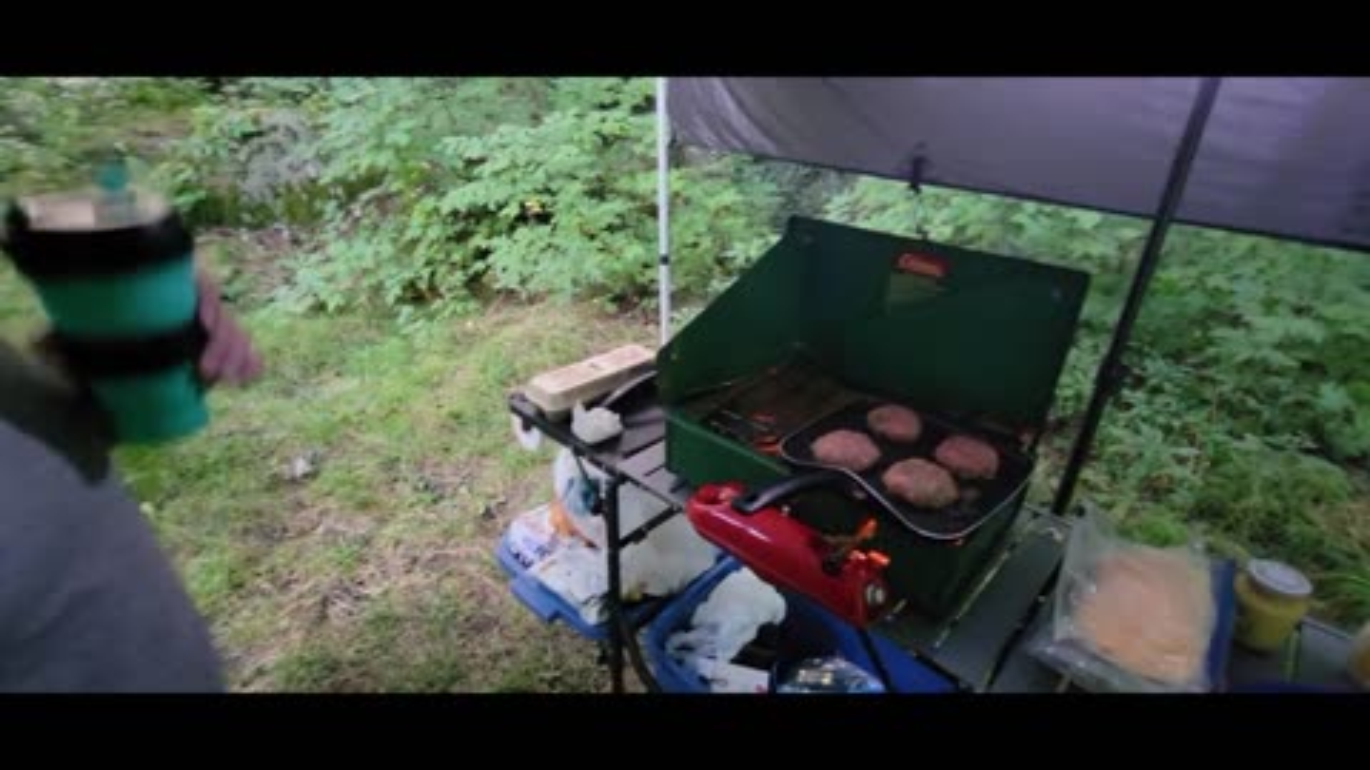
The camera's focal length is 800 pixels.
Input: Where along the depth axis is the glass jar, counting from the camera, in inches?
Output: 36.4 inches
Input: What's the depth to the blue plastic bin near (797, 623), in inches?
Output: 56.4 inches
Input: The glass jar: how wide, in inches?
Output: 3.3 inches
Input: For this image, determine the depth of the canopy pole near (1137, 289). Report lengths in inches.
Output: 46.8 inches
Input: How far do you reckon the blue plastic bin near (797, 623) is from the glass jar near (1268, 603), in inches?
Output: 28.1 inches
